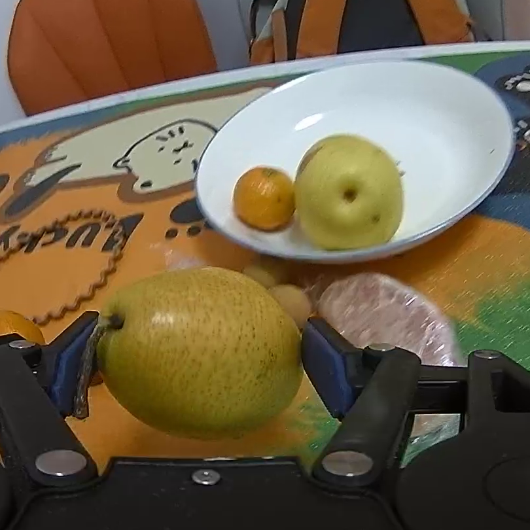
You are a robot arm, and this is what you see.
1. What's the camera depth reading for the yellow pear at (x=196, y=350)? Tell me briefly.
Roughly 12.0 centimetres from the viewpoint.
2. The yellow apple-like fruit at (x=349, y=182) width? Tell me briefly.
My estimate is 5.4 centimetres.
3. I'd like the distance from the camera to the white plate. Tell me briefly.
That's 30.5 centimetres.
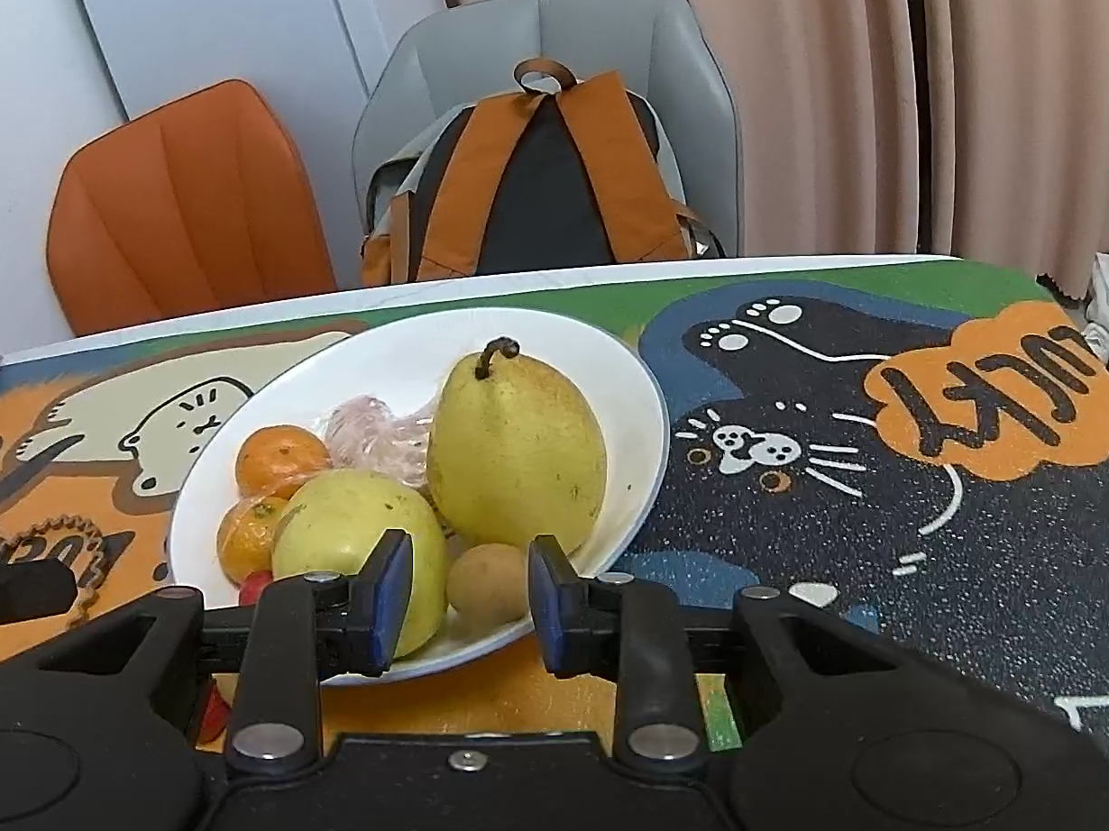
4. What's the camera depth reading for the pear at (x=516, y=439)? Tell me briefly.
Roughly 19.5 centimetres from the viewpoint.
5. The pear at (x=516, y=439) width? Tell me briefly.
My estimate is 5.6 centimetres.
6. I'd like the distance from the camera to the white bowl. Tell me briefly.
That's 33.8 centimetres.
